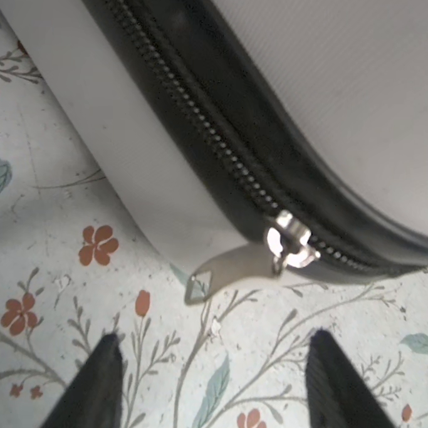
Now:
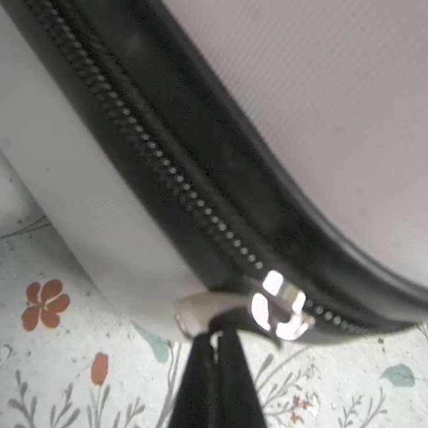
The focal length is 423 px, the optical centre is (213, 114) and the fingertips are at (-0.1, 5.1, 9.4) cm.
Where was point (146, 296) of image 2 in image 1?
[184, 238]
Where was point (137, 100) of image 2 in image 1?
[180, 66]
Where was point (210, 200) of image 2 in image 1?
[236, 149]
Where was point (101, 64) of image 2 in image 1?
[152, 36]
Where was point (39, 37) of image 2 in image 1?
[102, 12]
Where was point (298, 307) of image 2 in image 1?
[305, 241]
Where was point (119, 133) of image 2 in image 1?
[165, 94]
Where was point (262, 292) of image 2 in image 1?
[276, 226]
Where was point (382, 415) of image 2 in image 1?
[399, 376]
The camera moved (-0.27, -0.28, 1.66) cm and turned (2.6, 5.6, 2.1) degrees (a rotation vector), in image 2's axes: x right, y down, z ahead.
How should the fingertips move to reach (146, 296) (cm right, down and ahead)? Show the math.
Match in image 1: (184, 238)
Lens distortion: small, but non-square pixels can throw off triangulation
Depth: about 11.7 cm
Right of the camera: about -1.9 cm
Down from the camera: about 4.7 cm
Offset = (right, down, depth) - fingertips = (-1.9, 4.7, 11.7) - (-0.1, 5.1, 9.4) = (-1.8, -0.4, 2.3) cm
Between the fingers? no
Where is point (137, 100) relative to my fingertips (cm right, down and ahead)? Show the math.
Match in image 1: (180, 66)
Lens distortion: small, but non-square pixels can throw off triangulation
Depth: about 7.4 cm
Right of the camera = (x - centre x) * depth / focal length = (137 - 213) * 7.4 / 423 = -1.3 cm
Down from the camera = (y - centre y) * depth / focal length = (100 - 114) * 7.4 / 423 = -0.2 cm
Offset = (right, down, depth) - fingertips = (-1.3, -0.2, 7.4) - (-0.1, 5.1, 9.4) = (-1.2, -5.3, -2.0) cm
Between the fingers? no
